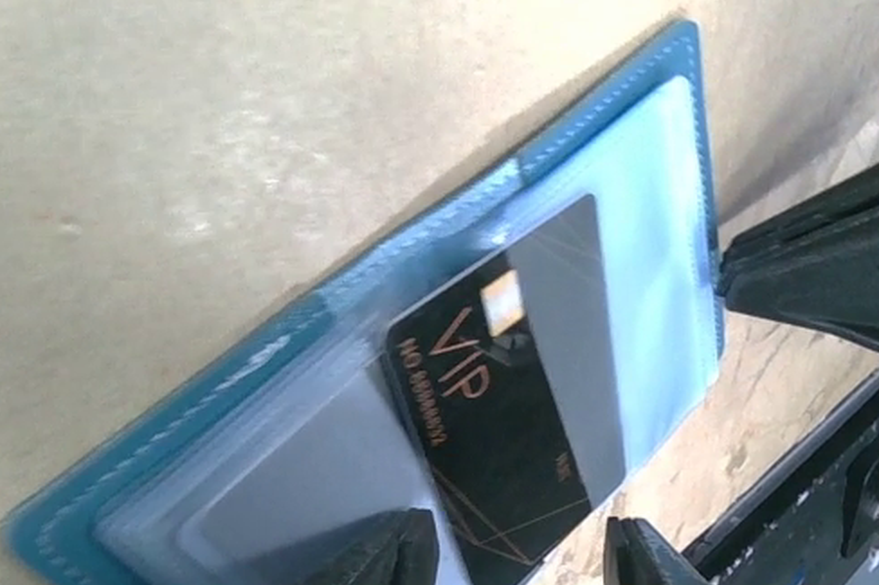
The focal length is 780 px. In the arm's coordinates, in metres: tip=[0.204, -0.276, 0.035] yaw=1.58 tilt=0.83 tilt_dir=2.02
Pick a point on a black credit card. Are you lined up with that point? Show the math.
Black credit card: at (463, 359)
Spot straight below the gripper: (463, 490)
Gap right in the image ≈ 0.002 m
Gap up in the image ≈ 0.029 m
Image right, in the arm's axes = (cos(yaw), sin(yaw)) = (cos(1.58), sin(1.58)) = (-0.009, 1.000)
Image up, in the arm's axes = (-sin(yaw), cos(yaw)) = (-1.000, -0.009)
Move = gap right × image right + gap up × image up = 0.002 × (-0.009, 1.000) + 0.029 × (-1.000, -0.009) = (-0.029, 0.002) m
Target = tip + move = (0.204, -0.276) + (-0.029, 0.002) = (0.175, -0.274) m
Distance to move = √((-0.029)² + 0.002²) = 0.029 m
Lined up (within 0.02 m)? 0.029 ≥ 0.02, so no
